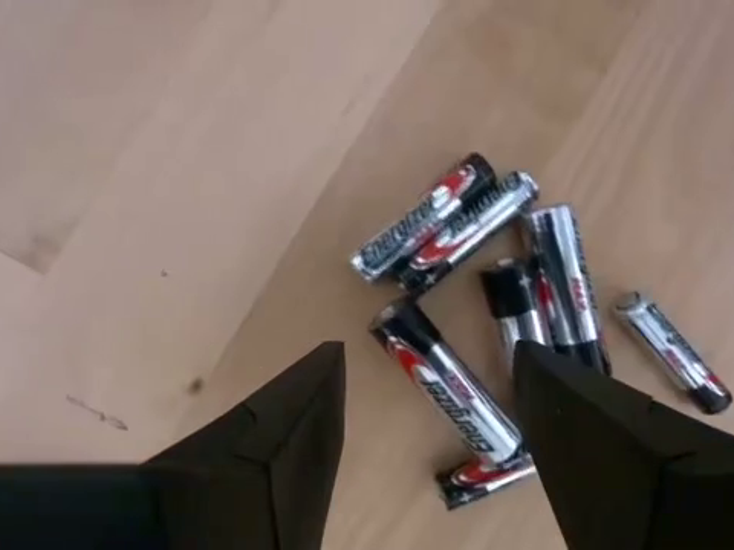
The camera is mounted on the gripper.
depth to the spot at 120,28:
4.7 in
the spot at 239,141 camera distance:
4.9 in
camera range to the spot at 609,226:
5.4 in
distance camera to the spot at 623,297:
5.5 in
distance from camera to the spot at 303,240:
5.0 in
